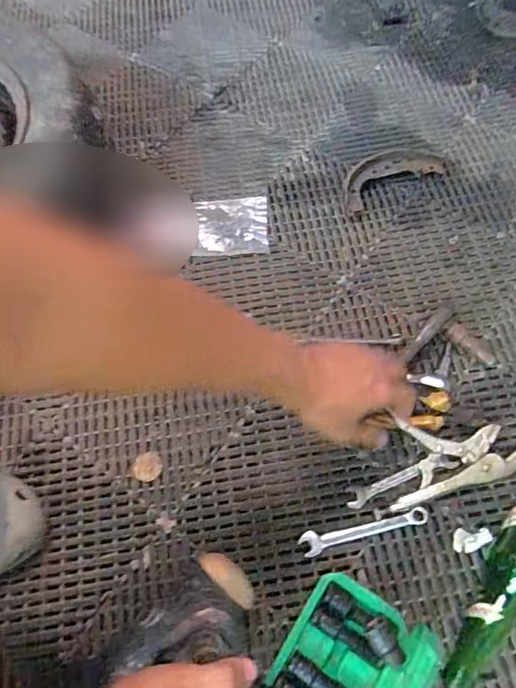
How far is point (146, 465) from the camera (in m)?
0.591
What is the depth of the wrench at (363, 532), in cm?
54.5
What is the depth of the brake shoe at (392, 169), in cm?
77.2
